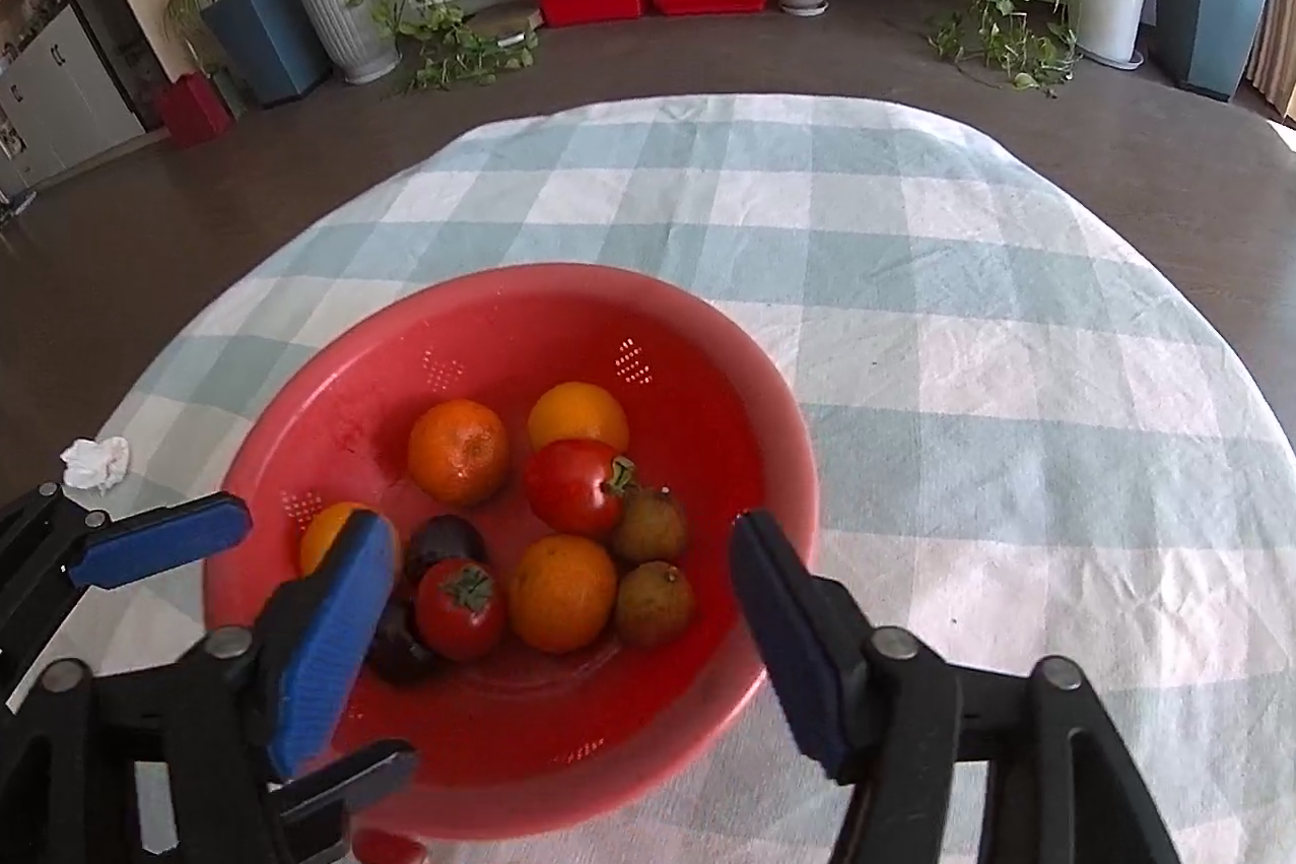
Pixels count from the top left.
Prompt: Looking from the camera, should the label 'the larger red tomato at 575,481 is on the left of the white tissue' be rejected?
Response: Yes.

Prompt: If the white tissue got shoved toward the larger red tomato at 575,481, would it move to the right from the camera's view?
Response: Yes.

Prompt: If the larger red tomato at 575,481 and the white tissue swapped places, would the larger red tomato at 575,481 look bigger to the camera afterward?
Response: No.

